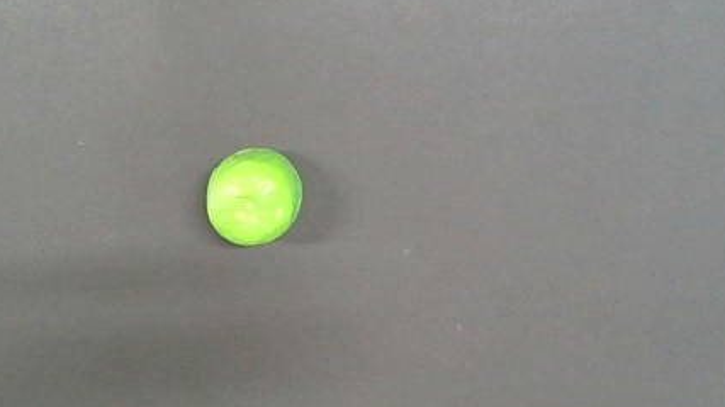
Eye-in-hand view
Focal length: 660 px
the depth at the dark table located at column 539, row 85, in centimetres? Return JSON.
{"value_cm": 53.8}

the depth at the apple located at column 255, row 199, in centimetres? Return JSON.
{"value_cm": 49.4}

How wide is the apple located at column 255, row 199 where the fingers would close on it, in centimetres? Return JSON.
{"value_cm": 7.5}

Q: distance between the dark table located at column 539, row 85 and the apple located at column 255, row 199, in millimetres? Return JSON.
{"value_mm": 252}

